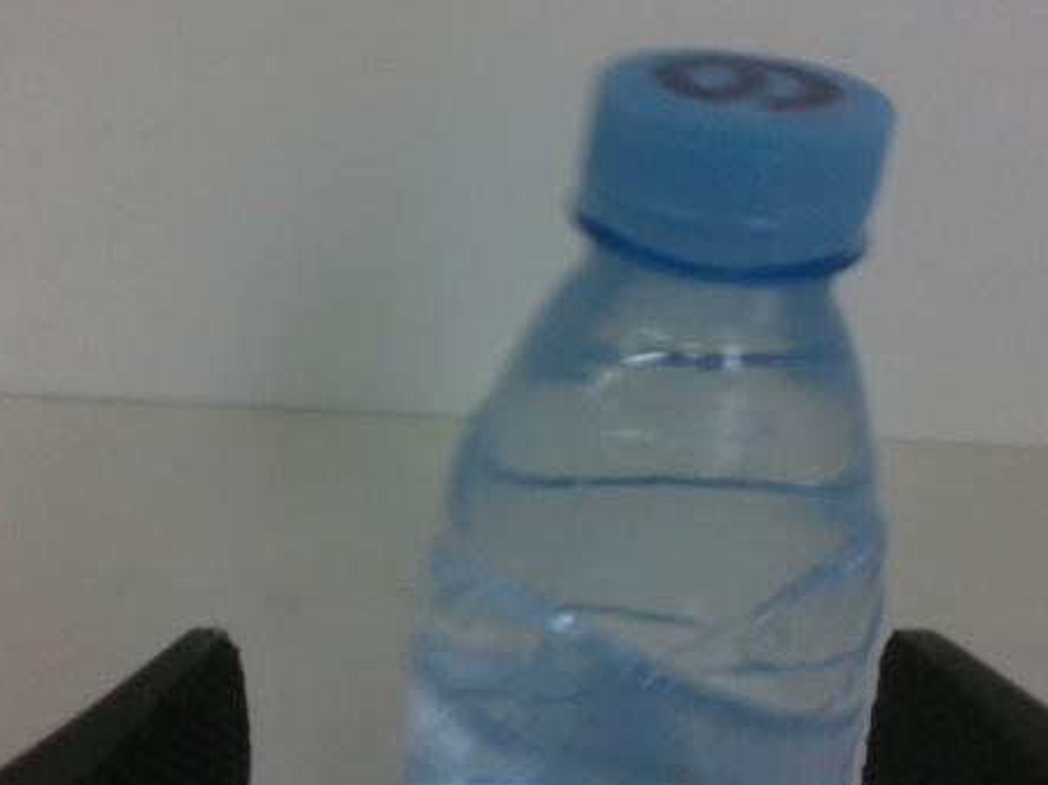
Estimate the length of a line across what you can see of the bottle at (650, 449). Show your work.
Actual size ~ 13.6 cm
Edges: (464, 439), (871, 462)
Size in the image = sqrt((871 - 464)**2 + (462 - 439)**2) = 408 px
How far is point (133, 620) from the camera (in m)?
0.271
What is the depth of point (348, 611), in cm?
27.8
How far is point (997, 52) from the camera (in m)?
0.298
